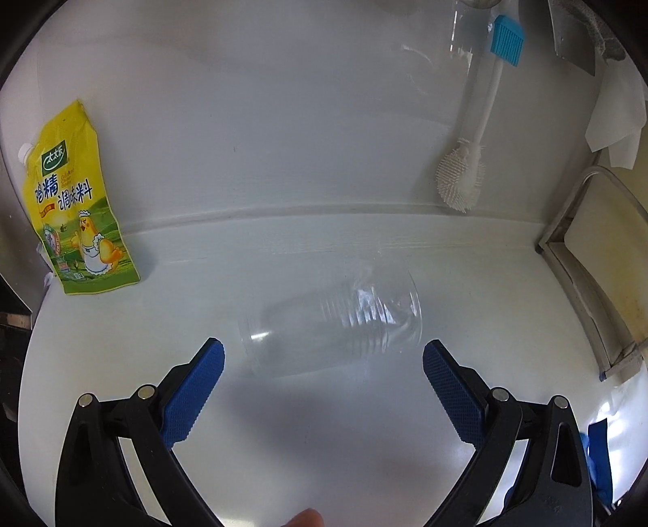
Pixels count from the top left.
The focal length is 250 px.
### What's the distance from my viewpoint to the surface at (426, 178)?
approx. 7.4 in

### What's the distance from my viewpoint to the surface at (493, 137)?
approx. 6.0 in

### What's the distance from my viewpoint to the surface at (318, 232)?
approx. 8.1 in

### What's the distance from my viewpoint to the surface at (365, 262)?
approx. 8.4 in

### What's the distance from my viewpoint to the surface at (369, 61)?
approx. 4.4 in

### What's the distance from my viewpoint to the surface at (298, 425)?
approx. 5.2 in

